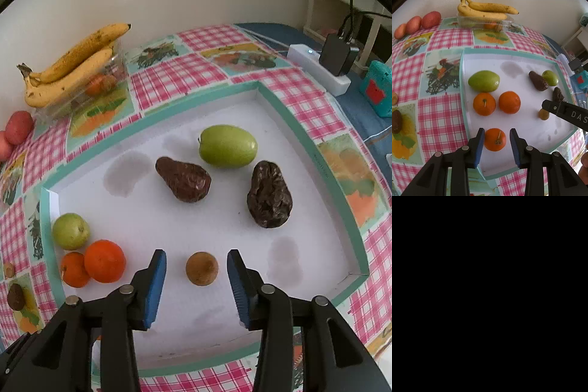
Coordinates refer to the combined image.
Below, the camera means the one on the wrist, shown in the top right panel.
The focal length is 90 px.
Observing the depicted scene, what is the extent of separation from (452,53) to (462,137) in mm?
180

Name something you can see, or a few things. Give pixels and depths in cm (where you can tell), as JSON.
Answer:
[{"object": "small brown fruit", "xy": [393, 98]}, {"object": "clear container", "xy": [485, 23]}, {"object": "dark avocado", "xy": [394, 123]}, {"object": "orange", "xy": [495, 139], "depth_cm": 11.3}, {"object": "green fruit", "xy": [484, 81], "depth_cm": 14.4}]

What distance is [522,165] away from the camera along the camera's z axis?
0.184ft

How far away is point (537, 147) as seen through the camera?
15.7cm

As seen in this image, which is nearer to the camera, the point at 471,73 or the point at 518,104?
the point at 518,104

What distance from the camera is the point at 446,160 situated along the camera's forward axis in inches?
2.38

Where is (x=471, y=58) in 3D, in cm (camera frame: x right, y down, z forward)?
(-4.0, -8.7, 18.7)

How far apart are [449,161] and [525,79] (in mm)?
214

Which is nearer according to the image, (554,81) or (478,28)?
(554,81)

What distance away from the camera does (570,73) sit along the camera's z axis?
0.290 metres

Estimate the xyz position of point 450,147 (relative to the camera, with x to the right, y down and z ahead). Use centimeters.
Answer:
(-6.7, 7.9, 12.7)

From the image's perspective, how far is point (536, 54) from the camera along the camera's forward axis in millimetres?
259

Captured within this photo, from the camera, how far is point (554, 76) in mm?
194

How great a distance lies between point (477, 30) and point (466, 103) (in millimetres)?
244

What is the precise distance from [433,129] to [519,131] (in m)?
0.156

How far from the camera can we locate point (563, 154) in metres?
0.164

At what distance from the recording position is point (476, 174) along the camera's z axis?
11.7cm
